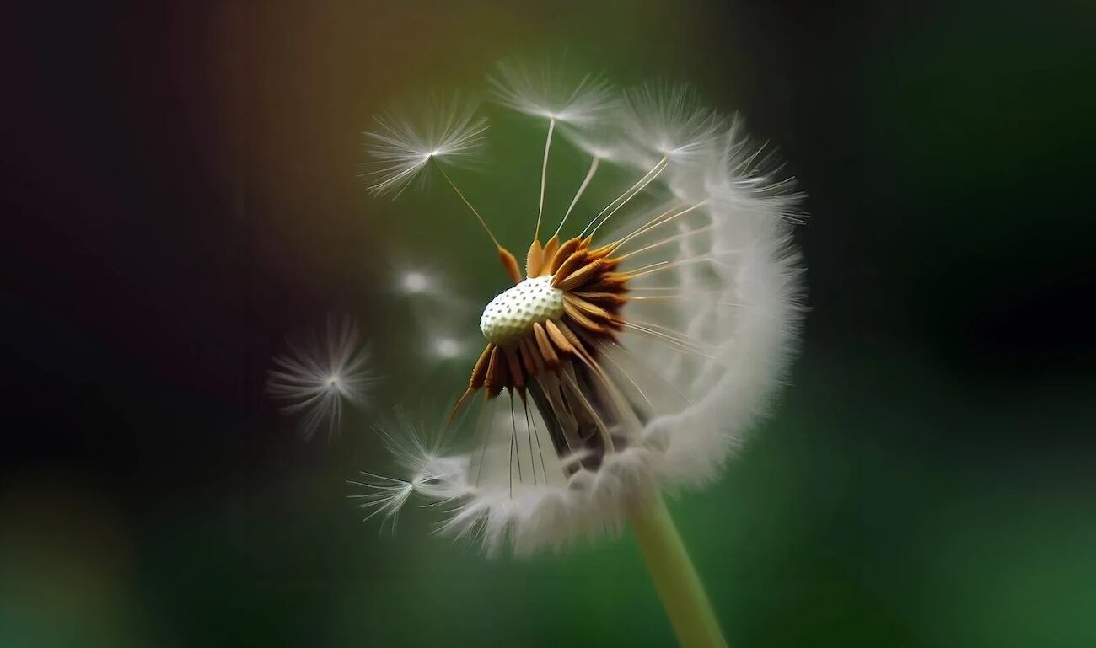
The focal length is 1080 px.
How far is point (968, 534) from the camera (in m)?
0.086
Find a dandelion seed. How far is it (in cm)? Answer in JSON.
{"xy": [552, 93], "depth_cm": 9.3}
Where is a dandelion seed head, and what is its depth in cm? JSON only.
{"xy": [617, 325], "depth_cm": 8.6}
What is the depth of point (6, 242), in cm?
9.9
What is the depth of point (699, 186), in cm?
9.0
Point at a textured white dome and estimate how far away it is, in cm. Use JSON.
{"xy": [521, 310], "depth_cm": 8.2}
